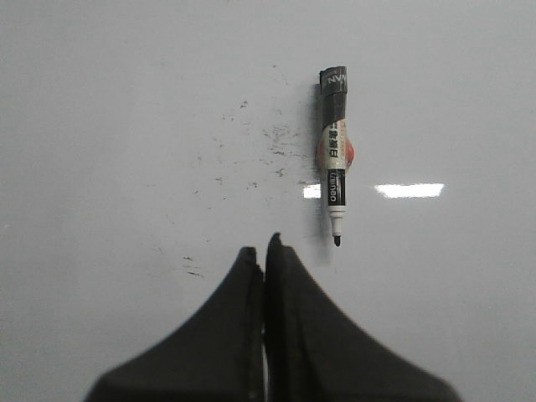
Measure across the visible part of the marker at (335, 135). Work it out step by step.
True size ~ 13.7 cm
Endpoints: (335, 66), (335, 244)
Apparent size = 244 - 66 = 178 px
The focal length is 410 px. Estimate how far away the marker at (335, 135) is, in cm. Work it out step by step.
Distance = focal length * true size / apparent size = 410 * 13.7 / 178 = 31.6 cm
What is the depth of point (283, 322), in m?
0.082
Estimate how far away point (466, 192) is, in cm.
34.1
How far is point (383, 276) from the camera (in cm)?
34.2
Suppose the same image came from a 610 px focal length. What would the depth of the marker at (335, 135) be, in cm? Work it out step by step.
Distance = focal length * true size / apparent size = 610 * 13.7 / 178 = 46.9 cm
